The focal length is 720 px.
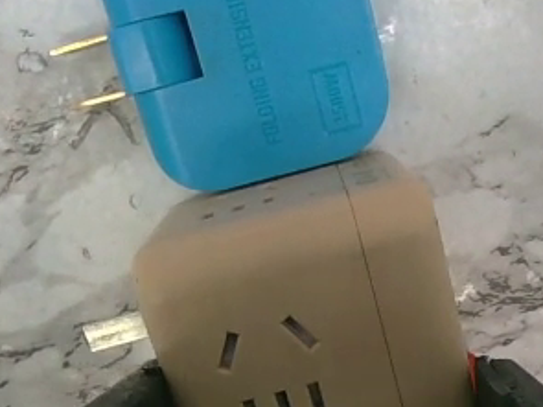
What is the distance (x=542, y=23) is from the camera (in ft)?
0.577

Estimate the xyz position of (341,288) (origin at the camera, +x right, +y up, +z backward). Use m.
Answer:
(0.013, -0.015, -0.130)

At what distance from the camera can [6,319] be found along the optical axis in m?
0.194

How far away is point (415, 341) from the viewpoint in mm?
132

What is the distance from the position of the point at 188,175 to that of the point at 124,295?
4.2 cm

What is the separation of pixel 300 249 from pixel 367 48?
5.5 cm

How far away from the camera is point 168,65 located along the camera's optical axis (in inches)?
6.52

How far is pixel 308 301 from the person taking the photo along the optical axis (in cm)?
13.1

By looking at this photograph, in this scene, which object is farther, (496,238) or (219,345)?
(496,238)

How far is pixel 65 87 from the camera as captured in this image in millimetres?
183

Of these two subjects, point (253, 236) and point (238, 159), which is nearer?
point (253, 236)

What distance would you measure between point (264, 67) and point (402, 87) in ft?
0.122

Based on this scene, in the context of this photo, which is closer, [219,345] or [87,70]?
[219,345]

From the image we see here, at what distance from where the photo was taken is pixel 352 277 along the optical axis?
13.0 cm

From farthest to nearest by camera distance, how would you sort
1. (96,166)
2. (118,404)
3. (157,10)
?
(96,166), (157,10), (118,404)

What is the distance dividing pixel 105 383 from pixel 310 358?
3.34 inches

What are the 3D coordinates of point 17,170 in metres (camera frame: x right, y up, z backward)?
(-0.061, 0.008, -0.187)

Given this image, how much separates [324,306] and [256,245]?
1.7cm

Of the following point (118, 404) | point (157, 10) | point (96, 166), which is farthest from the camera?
point (96, 166)

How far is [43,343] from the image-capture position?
19.5 centimetres

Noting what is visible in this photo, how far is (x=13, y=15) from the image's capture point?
0.591 feet

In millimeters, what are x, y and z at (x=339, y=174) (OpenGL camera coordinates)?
(15, 6, -155)

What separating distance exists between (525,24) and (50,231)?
12.9 cm
